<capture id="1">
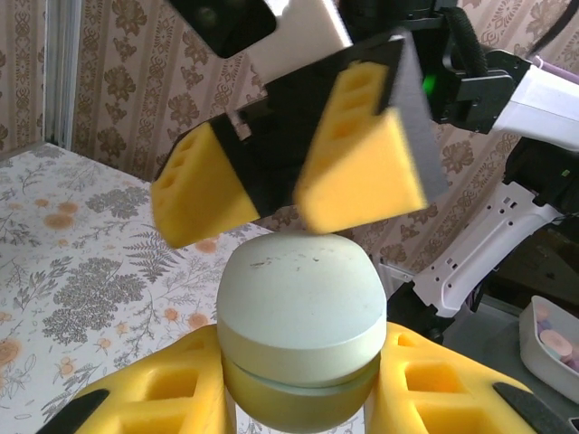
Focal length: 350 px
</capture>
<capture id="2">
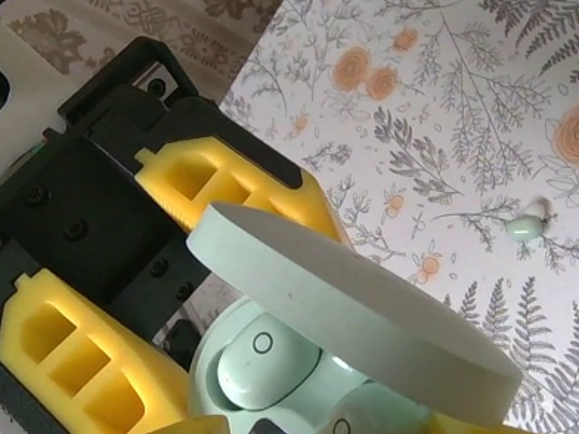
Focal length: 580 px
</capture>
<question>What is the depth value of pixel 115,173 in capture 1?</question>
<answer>Estimated at 73.4 centimetres.</answer>
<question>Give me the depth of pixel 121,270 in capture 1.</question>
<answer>Depth: 53.1 centimetres.</answer>
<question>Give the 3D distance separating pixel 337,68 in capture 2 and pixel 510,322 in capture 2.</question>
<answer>~27.1 centimetres</answer>
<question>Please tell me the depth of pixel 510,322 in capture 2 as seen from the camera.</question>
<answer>Around 34.3 centimetres.</answer>
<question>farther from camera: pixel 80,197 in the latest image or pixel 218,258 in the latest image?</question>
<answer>Pixel 80,197 in the latest image, I'd say.</answer>
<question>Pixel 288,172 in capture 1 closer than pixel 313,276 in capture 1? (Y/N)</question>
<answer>N</answer>
